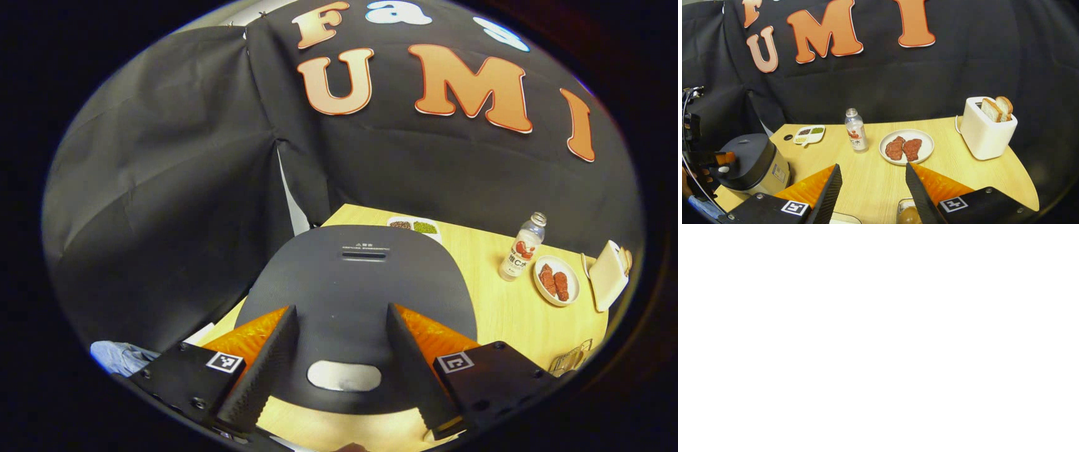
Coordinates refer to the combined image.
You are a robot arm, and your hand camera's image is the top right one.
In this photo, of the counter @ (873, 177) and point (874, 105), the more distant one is point (874, 105).
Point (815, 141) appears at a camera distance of 66 centimeters.
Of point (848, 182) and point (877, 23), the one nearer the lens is point (848, 182).
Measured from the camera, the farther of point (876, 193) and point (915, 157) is point (915, 157).
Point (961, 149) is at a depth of 50 centimeters.
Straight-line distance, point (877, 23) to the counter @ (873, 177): 66 centimeters.
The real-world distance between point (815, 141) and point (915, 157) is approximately 45 centimeters.
